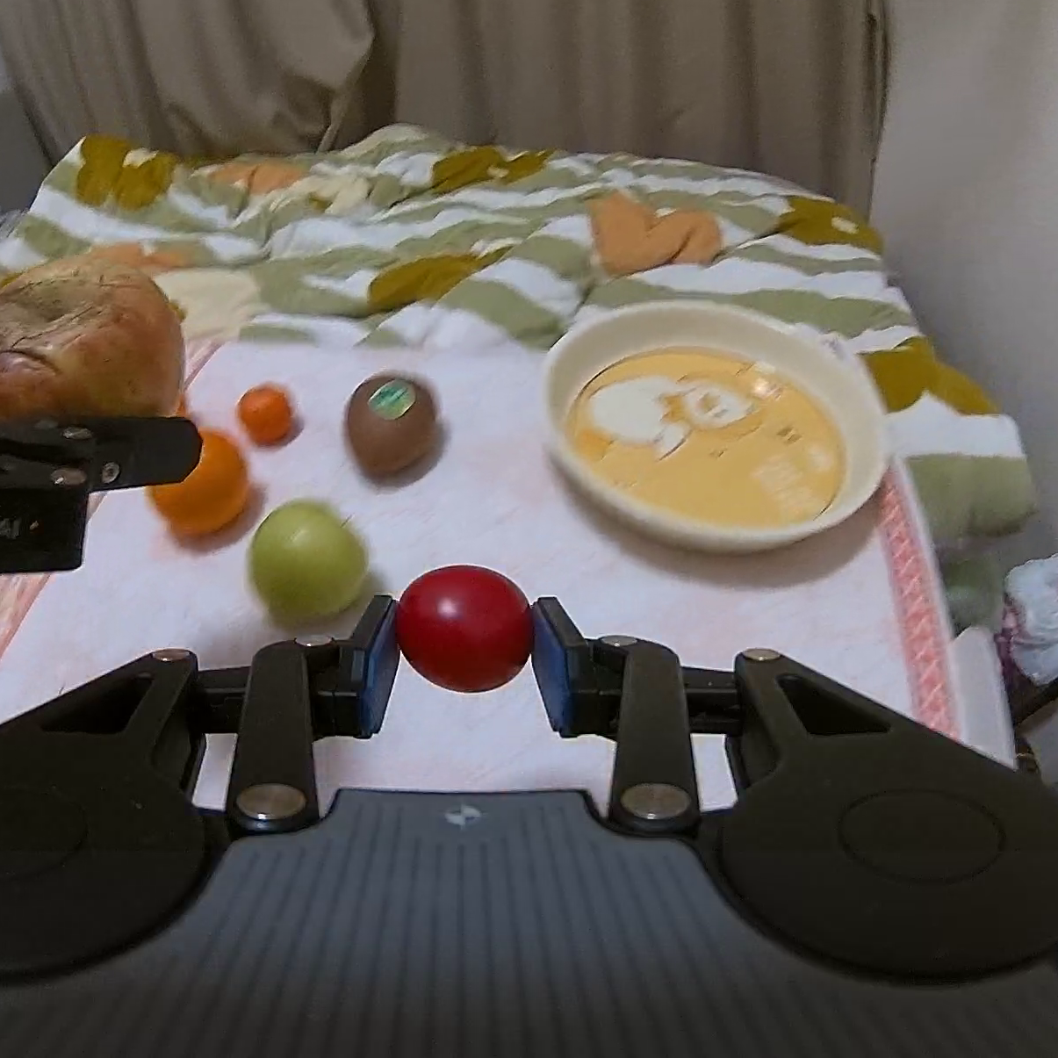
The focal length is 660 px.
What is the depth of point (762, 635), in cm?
26.5
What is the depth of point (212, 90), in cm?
129.0
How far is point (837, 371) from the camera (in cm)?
35.0
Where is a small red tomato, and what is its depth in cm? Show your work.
Pixel: (463, 623)
Opposite edges: (464, 565), (464, 691)
Size in pixels = 691 - 565 = 126 px
True size ~ 2.7 cm
Depth = focal length * true size / size in pixels = 660 * 2.7 / 126 = 14.1 cm
